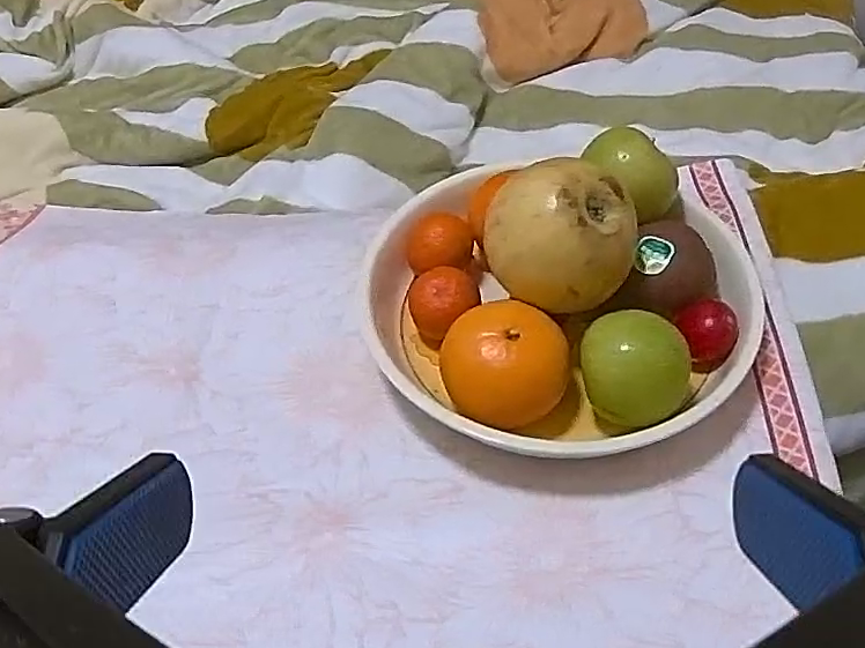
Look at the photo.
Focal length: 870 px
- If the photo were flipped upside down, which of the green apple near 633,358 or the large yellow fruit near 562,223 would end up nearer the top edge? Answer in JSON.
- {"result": "the green apple"}
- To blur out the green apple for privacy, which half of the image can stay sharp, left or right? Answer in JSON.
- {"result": "left"}
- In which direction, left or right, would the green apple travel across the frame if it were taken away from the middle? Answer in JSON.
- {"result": "right"}
